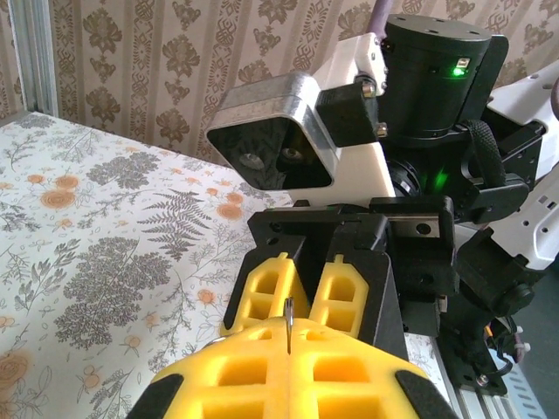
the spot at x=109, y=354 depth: 31.8 cm.
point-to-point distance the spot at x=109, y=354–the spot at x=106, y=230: 17.7 cm.
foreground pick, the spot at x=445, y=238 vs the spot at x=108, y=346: The spot at x=445, y=238.
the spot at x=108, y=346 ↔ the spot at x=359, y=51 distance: 33.7 cm.
